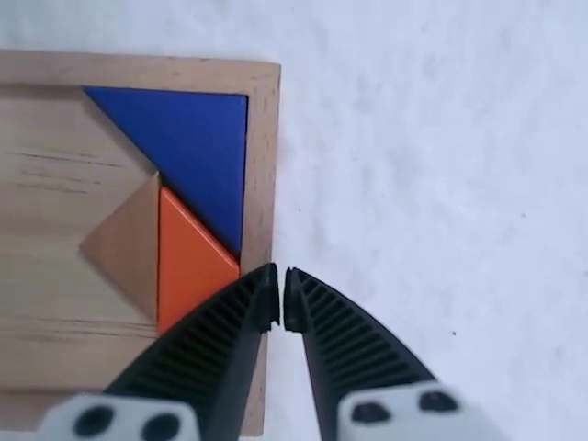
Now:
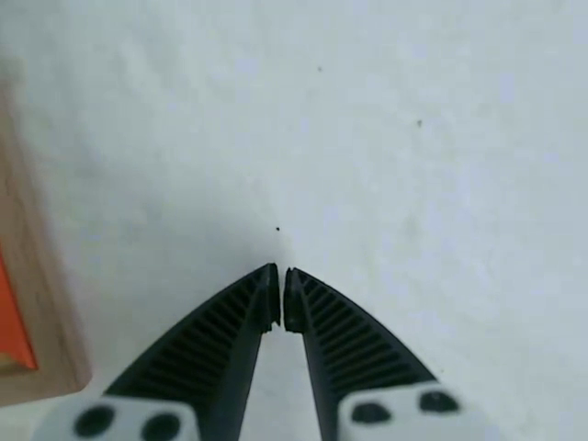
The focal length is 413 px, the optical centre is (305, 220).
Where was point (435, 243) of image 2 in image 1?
[575, 374]
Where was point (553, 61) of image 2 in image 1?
out of view
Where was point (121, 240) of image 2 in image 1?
hidden
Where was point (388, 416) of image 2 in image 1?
on the gripper
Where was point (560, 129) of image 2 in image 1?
out of view
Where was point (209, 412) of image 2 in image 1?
on the gripper
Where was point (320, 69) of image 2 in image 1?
[521, 215]
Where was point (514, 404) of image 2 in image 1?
out of view
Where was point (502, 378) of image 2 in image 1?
out of view
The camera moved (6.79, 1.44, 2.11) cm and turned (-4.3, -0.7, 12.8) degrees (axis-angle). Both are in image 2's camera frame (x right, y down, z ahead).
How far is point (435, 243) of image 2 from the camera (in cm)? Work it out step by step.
In image 1: (575, 374)
Lens distortion: small
Corrected for the turn = (575, 374) rotated by (4.3, 0.7, -12.8) degrees = (601, 278)
Disparity in x = 601 - 435 = 166 px
Pixels from centre = 601 - 305 = 296 px
Depth = (focal length · move right - pixels from centre · move ahead) / disparity = (413 · 6.79 - 296 · 2.11) / 166 = (2804.27 - 624.56) / 166 = 2179.71 / 166 = 13.1 cm
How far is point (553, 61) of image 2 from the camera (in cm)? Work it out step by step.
In image 1: out of view, so can't triangulate
Estimated depth ≈ 12.2 cm
